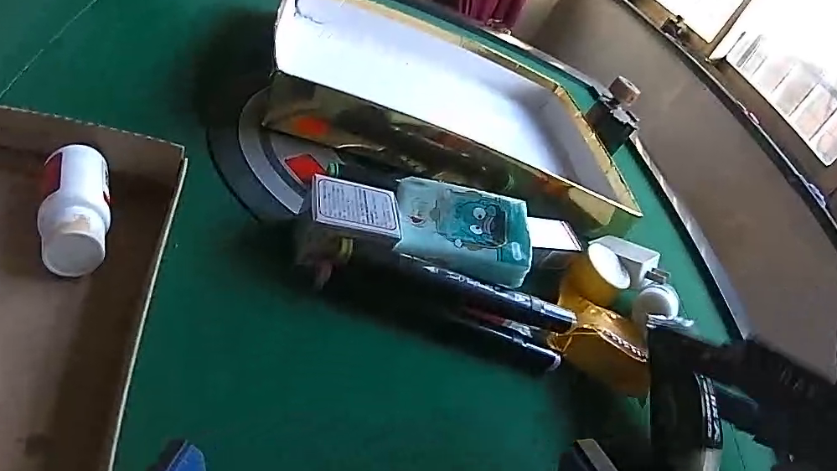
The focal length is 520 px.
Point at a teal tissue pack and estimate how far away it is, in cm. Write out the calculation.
Location: (465, 228)
Edge pixels: (398, 216), (532, 248)
Size in the image = sqrt((532 - 398)^2 + (248 - 216)^2) = 138 px
Physical size: about 7.7 cm
Depth = focal length * physical size / size in the image = 520 * 7.7 / 138 = 29.0 cm
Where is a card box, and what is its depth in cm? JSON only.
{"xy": [356, 203], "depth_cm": 25.7}
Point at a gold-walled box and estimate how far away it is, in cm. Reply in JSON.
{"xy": [427, 144], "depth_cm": 33.4}
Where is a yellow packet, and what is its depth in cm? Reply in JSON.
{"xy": [603, 345], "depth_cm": 29.2}
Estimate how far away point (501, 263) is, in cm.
27.1
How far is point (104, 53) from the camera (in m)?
0.302
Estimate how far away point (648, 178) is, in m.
0.591
